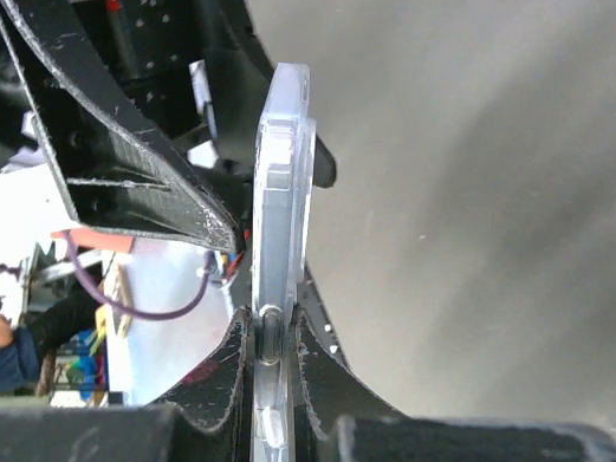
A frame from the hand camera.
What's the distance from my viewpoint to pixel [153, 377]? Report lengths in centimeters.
about 64.5 centimeters
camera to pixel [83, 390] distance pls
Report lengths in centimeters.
about 307.2 centimeters
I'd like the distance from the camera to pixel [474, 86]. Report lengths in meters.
about 0.273 meters
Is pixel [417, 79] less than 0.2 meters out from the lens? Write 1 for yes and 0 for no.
0
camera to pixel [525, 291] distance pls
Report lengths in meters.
about 0.228 meters
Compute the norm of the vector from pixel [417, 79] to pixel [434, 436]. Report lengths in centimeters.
about 30.8 centimeters
